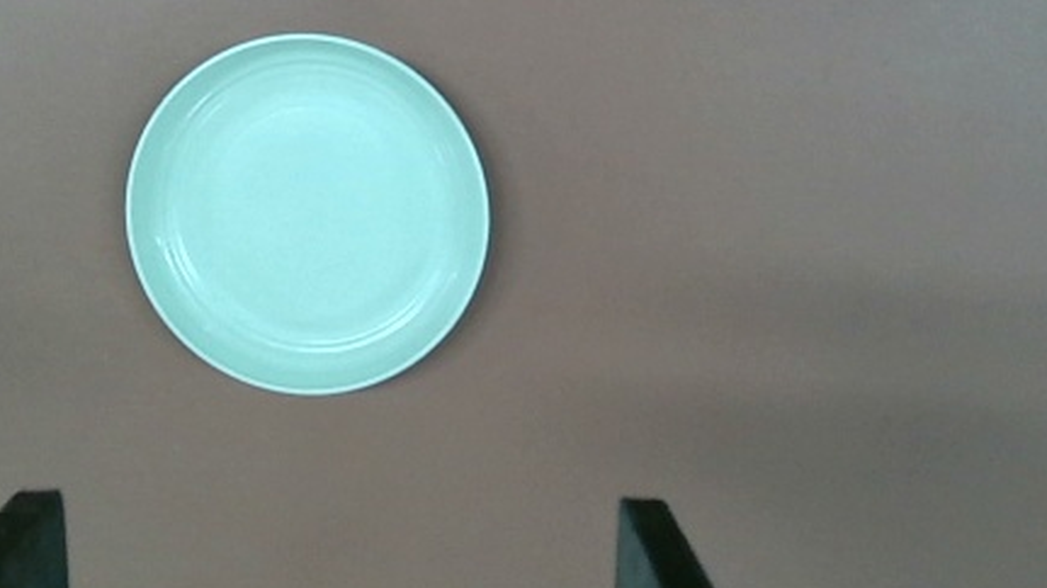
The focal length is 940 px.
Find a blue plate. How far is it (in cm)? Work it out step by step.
Position in the image: (304, 190)
Edges: (226, 51), (388, 375)
Size in the image = √((388 - 226)² + (375 - 51)²) = 362 px
True size ≈ 19.9 cm
Distance = focal length · true size / size in the image = 940 · 19.9 / 362 = 51.7 cm
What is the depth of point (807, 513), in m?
0.539
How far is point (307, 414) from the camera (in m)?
0.553
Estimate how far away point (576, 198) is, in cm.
52.4
